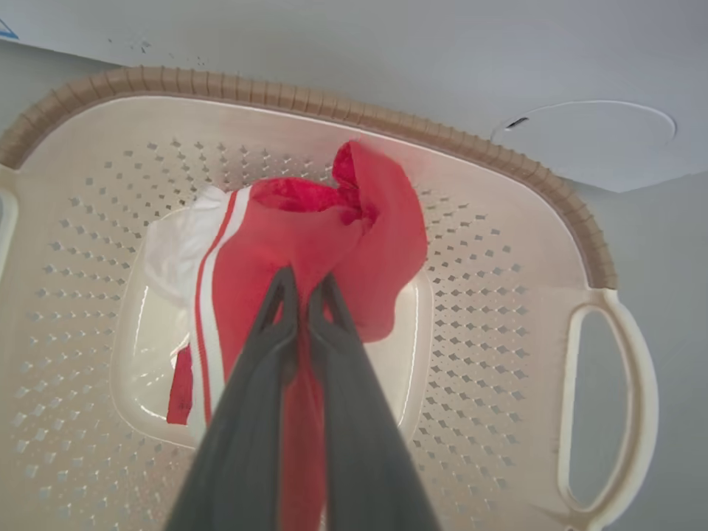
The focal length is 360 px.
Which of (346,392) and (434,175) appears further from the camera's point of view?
(434,175)

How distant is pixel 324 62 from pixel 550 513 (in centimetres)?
28.4

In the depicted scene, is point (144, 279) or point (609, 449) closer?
point (144, 279)

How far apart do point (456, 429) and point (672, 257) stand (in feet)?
1.036

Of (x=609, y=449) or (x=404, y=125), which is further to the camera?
(x=609, y=449)

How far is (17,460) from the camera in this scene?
154 mm

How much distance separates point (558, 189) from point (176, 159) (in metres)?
0.213

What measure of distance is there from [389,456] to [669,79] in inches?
9.90

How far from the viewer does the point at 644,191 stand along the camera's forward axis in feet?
1.326

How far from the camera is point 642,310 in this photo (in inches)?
15.29

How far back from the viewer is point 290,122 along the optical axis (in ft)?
0.582

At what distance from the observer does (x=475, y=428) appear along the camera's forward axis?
0.254 metres

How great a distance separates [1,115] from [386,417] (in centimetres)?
38.3

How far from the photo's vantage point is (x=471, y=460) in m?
0.247

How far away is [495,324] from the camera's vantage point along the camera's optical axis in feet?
0.848

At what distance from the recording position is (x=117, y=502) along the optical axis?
0.619 ft

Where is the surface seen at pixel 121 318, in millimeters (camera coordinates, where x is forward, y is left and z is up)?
(259, 178, -41)

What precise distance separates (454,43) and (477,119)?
0.265 feet

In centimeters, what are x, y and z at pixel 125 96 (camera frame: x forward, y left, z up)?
(15.3, 10.5, 7.8)

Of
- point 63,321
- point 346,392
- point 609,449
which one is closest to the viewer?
point 346,392

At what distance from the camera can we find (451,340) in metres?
0.296

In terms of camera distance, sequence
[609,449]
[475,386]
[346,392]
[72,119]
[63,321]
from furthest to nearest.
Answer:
[609,449], [475,386], [63,321], [72,119], [346,392]

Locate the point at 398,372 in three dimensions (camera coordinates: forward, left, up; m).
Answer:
(0.320, -0.037, -0.092)
